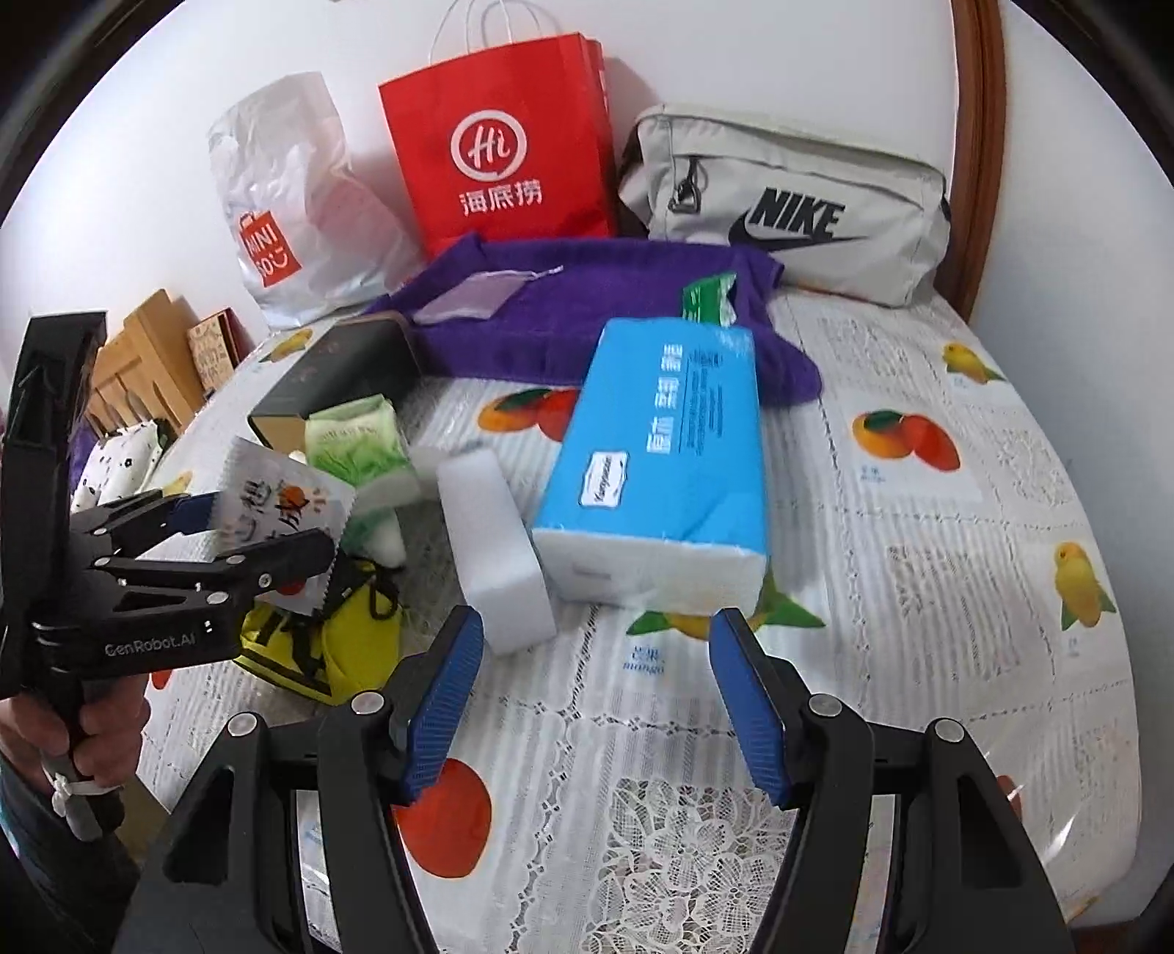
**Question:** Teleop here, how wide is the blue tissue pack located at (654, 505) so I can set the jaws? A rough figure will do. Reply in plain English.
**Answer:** Around 0.08 m, I'd say.

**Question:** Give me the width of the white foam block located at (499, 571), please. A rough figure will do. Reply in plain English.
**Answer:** I'd put it at 0.03 m.

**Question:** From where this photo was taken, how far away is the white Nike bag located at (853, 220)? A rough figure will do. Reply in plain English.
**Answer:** 0.32 m from the camera.

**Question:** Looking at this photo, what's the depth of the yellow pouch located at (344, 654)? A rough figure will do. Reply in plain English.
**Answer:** Somewhere near 0.17 m.

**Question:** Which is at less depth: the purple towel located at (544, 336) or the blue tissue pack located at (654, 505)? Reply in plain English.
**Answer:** Closer: the blue tissue pack

